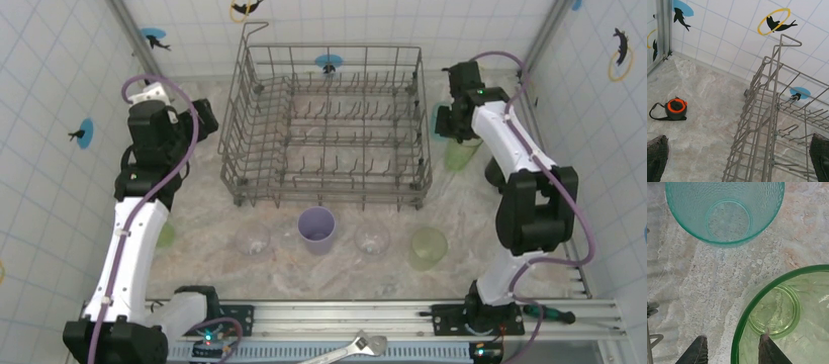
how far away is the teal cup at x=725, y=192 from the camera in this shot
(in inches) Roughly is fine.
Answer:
The teal cup at x=725, y=192 lies at roughly 8 inches from the camera.
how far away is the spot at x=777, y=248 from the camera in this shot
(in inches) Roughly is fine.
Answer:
The spot at x=777, y=248 lies at roughly 9 inches from the camera.
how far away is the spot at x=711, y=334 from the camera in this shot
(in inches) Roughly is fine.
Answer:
The spot at x=711, y=334 lies at roughly 9 inches from the camera.
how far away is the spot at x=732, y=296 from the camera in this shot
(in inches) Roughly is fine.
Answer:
The spot at x=732, y=296 lies at roughly 9 inches from the camera.
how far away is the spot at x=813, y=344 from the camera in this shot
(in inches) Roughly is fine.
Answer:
The spot at x=813, y=344 lies at roughly 9 inches from the camera.
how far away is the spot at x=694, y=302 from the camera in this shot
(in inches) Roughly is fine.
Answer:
The spot at x=694, y=302 lies at roughly 9 inches from the camera.
